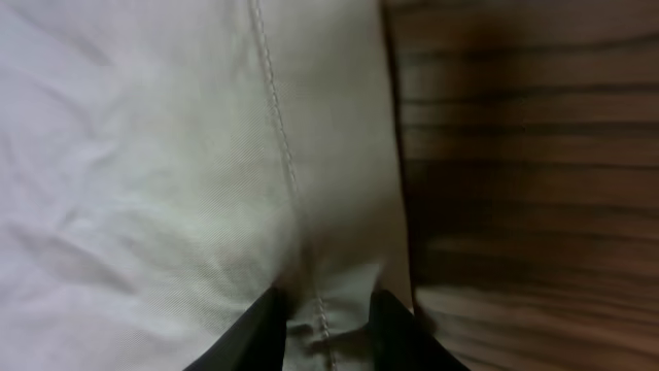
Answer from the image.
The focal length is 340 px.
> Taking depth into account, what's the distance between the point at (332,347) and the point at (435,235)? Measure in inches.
That's roughly 2.0 inches.
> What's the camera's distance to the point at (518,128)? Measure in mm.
Around 80 millimeters.
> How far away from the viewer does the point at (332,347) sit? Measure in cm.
I'd estimate 11.1 centimeters.
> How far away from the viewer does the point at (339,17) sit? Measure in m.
Roughly 0.078 meters from the viewpoint.
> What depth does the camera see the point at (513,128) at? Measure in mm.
80 millimeters, roughly.
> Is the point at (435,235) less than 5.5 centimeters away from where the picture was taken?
No.
